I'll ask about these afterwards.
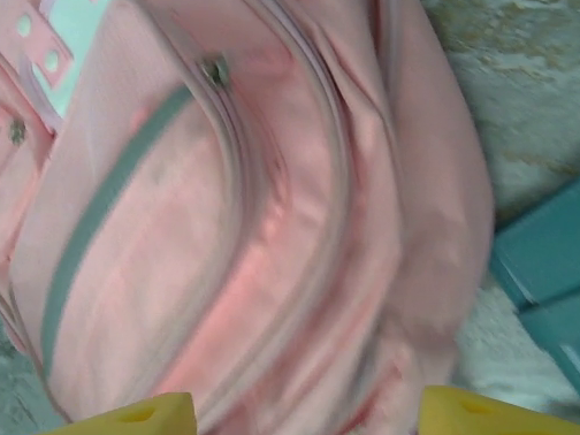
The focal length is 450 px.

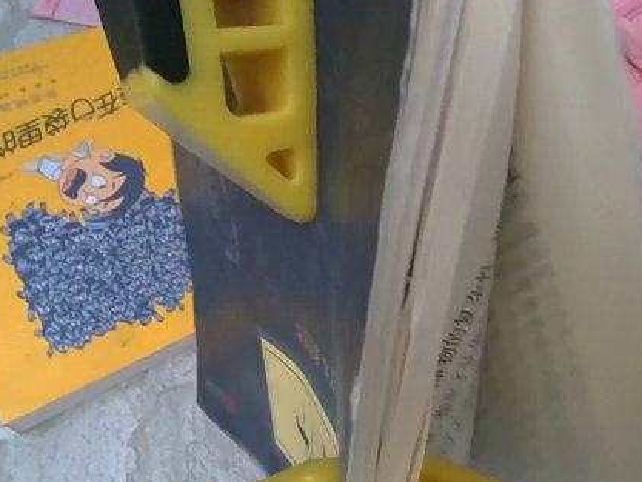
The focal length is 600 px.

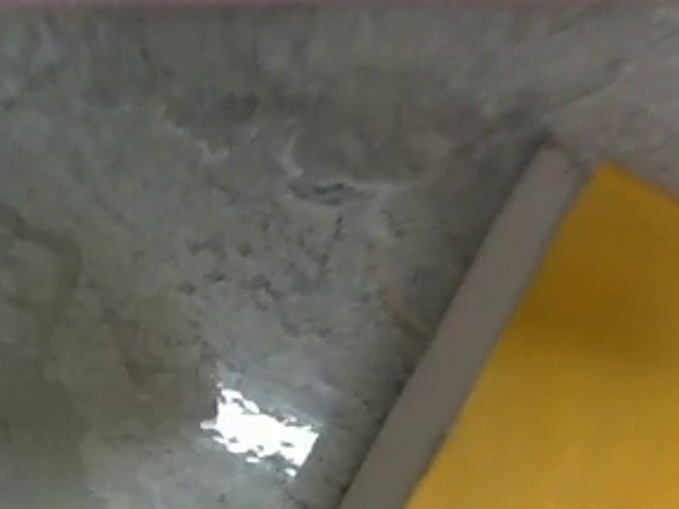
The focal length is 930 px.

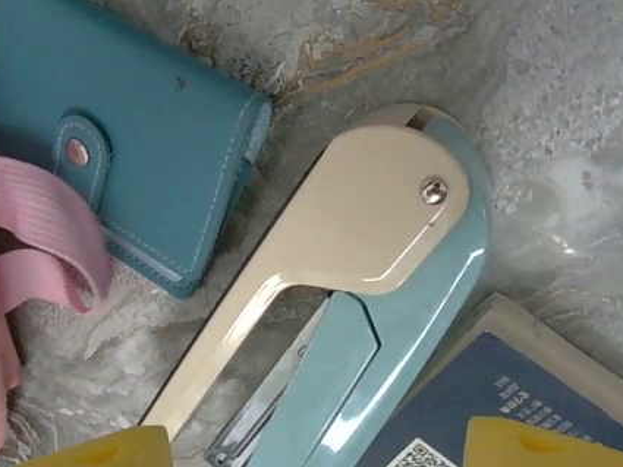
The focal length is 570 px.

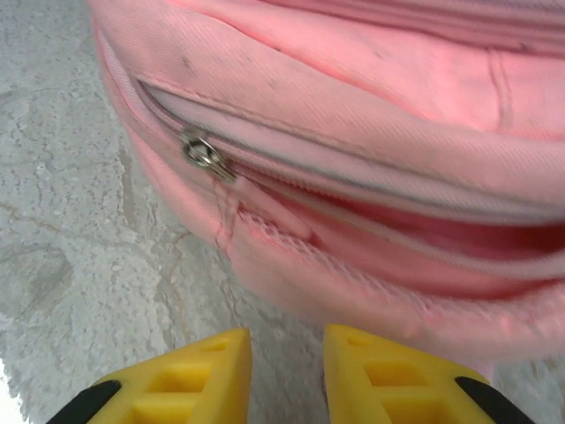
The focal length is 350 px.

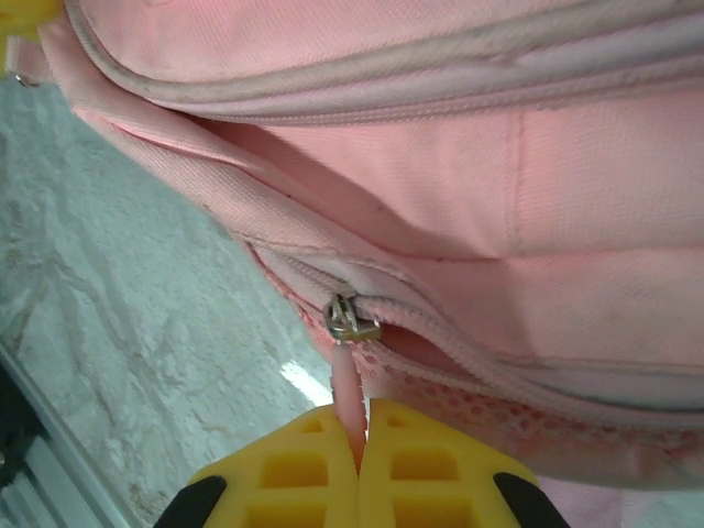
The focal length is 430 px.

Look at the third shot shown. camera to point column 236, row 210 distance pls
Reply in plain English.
It's 10.3 cm away.
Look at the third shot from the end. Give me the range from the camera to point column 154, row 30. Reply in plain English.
The camera is 18.6 cm from point column 154, row 30.
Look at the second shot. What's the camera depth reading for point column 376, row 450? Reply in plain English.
Close to 6.0 cm.
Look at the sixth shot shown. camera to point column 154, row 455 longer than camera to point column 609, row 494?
Yes
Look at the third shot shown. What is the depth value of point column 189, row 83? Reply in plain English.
Somewhere near 9.7 cm.
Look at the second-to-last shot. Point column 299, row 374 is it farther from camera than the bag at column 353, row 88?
Yes
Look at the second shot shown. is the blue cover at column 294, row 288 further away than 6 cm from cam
Yes
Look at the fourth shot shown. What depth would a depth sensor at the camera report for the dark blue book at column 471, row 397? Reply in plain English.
Approximately 16.8 cm.
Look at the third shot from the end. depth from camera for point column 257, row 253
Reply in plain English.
About 14.8 cm.
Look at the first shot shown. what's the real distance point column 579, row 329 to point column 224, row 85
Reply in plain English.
Somewhere around 19.2 cm.
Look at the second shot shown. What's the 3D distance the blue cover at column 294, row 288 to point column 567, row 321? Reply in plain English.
approx 5.0 cm
